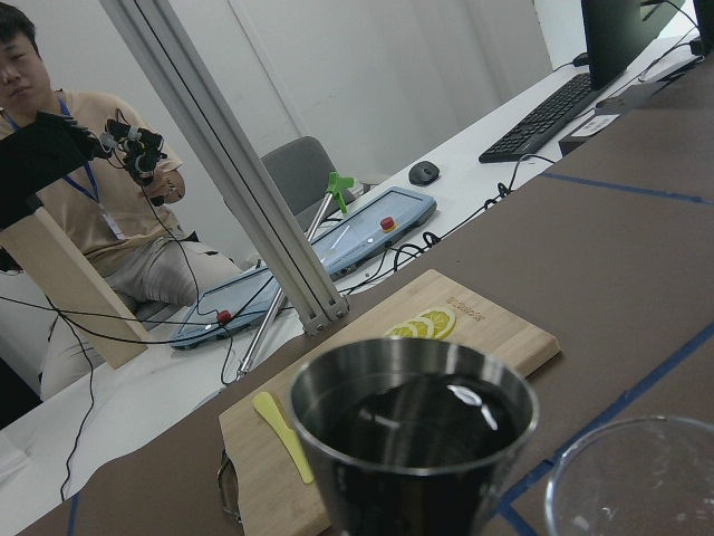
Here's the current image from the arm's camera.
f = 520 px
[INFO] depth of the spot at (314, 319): 703mm
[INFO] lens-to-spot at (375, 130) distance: 2782mm
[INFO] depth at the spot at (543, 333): 489mm
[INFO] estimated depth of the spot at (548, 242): 640mm
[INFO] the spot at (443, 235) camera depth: 954mm
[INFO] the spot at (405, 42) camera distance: 2719mm
